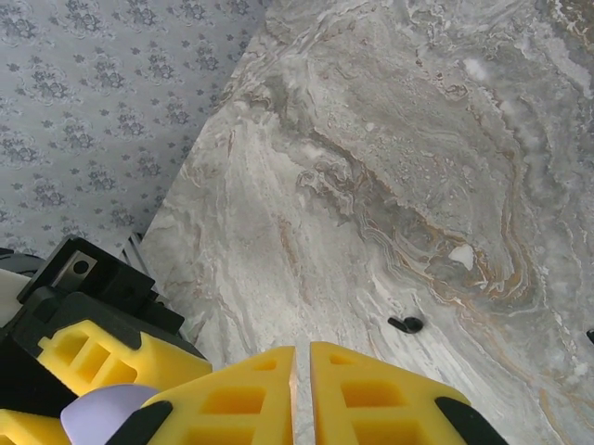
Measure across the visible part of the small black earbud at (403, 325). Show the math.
Actual span ~ 2.7 cm
Opposite edges: (391, 325), (423, 325)
Apparent span = 423 - 391 = 32 px
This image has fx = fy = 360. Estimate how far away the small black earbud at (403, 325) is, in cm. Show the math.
Distance = focal length * actual span / apparent span = 360 * 2.7 / 32 = 30.4 cm
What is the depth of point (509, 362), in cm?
25.5
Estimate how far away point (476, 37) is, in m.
0.347
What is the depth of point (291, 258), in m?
0.424
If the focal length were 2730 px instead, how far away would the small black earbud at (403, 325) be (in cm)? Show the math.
Distance = focal length * actual span / apparent span = 2730 * 2.7 / 32 = 230.3 cm
